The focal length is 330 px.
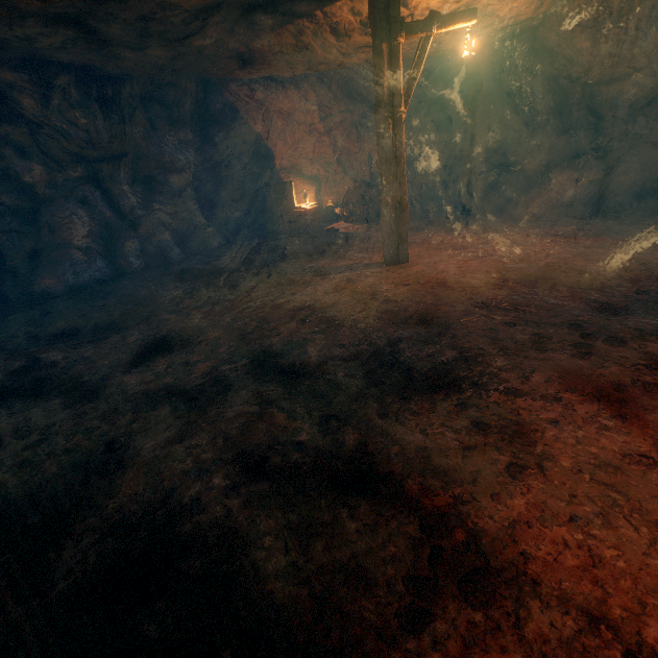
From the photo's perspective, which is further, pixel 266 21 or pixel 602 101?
pixel 602 101

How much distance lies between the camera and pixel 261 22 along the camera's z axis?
656cm

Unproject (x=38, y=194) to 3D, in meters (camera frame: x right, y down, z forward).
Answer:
(-8.07, -3.73, 9.26)

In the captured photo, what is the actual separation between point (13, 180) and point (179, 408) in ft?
32.7

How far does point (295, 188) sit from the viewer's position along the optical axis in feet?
48.0

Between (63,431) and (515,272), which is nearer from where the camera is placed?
(63,431)

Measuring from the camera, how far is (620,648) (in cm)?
164

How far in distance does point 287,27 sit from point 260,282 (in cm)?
526

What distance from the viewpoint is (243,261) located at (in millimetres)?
9582

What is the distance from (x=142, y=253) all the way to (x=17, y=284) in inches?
123

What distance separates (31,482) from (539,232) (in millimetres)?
10033

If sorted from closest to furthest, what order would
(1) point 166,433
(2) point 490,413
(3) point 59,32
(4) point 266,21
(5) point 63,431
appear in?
(2) point 490,413 → (1) point 166,433 → (5) point 63,431 → (3) point 59,32 → (4) point 266,21

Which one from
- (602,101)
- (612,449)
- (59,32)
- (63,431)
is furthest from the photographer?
(602,101)

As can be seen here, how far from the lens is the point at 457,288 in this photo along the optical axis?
5719 millimetres

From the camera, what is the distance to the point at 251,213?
14561 millimetres

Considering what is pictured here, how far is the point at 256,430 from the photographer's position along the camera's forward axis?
321 centimetres

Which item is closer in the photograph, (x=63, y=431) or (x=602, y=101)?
(x=63, y=431)

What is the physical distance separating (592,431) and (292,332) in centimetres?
367

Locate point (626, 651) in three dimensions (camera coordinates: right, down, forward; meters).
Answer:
(1.45, 1.57, 1.63)

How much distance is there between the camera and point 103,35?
5.54 metres

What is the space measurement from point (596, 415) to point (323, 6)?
26.8 feet

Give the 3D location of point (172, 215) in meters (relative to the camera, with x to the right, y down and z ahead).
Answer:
(-5.47, -3.98, 11.67)

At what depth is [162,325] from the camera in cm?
605
